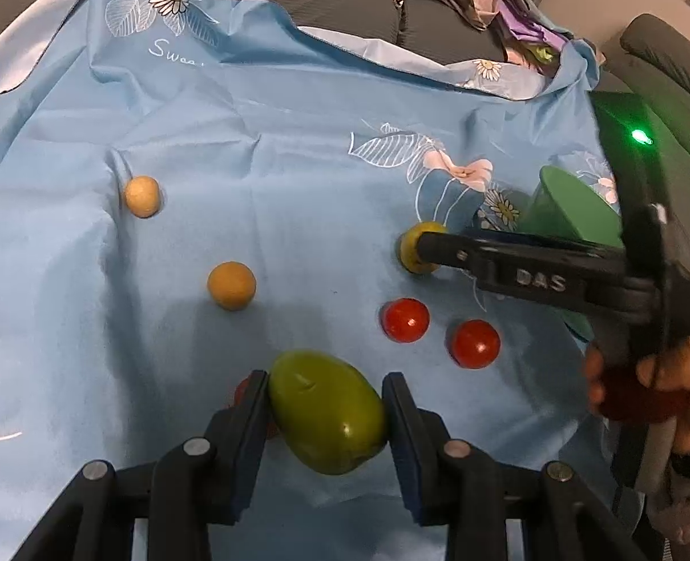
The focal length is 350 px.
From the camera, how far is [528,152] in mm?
576

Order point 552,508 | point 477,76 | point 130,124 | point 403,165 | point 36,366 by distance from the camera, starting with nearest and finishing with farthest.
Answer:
point 552,508 < point 36,366 < point 130,124 < point 403,165 < point 477,76

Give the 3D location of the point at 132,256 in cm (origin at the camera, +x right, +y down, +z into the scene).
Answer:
(-12.7, -1.6, 18.2)

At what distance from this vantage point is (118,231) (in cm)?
17.0

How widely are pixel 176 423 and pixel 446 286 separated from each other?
203mm

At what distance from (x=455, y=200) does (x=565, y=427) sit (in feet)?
0.665

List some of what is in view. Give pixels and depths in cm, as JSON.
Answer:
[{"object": "smooth green oval fruit", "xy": [327, 420], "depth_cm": 9.2}]

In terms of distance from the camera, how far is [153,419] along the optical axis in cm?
12.9

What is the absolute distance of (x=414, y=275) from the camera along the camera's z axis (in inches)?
9.89

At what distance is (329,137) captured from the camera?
0.918 ft

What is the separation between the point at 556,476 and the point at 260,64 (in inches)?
21.25

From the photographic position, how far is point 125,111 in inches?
10.26

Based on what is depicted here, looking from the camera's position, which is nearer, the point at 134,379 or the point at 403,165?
the point at 134,379

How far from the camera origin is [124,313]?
0.147 meters

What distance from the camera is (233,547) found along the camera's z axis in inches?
4.34

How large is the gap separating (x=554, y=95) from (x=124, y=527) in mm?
894

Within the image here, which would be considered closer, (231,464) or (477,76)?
(231,464)

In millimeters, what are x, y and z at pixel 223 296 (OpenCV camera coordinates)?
(-63, 8, 175)
